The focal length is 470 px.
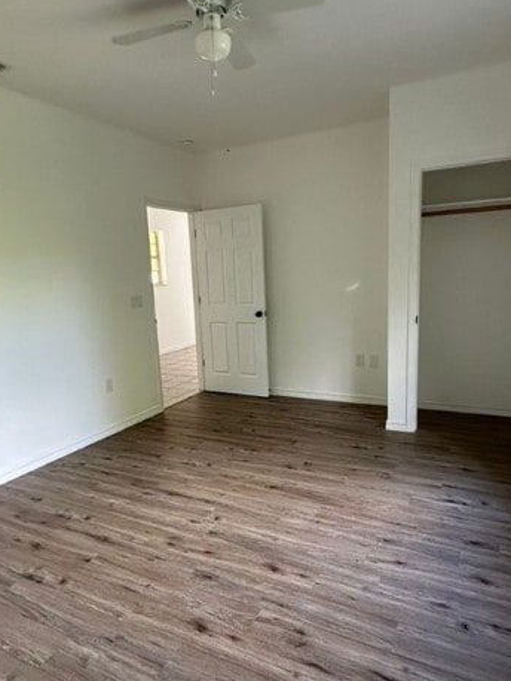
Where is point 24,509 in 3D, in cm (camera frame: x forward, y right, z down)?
(291, -148, 109)

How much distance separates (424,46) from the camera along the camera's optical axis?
298 centimetres

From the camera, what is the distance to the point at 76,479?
3318mm

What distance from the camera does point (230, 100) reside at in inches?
145

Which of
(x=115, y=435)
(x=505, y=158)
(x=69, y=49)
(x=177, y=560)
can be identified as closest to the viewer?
(x=177, y=560)

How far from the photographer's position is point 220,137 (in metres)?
4.69

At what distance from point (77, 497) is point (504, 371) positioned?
12.1 feet

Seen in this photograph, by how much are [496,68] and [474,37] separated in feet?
1.87

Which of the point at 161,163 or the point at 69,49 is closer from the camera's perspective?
the point at 69,49

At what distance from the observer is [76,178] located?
3.88 m

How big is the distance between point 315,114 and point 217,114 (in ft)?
2.79

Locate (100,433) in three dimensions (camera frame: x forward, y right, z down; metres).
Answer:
(4.14, -1.40, 0.85)

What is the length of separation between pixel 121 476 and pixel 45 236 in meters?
1.93

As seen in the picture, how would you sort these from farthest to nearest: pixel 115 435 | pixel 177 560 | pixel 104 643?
pixel 115 435, pixel 177 560, pixel 104 643

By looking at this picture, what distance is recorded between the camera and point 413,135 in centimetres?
362

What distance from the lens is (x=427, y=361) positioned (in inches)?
180

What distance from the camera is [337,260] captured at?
4775 mm

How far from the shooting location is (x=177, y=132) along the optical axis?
4.48 meters

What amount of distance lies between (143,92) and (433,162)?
7.17 ft

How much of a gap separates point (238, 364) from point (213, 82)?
2.89 m

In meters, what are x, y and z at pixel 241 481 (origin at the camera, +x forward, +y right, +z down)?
(3.19, -0.10, 0.98)

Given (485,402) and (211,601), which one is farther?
(485,402)
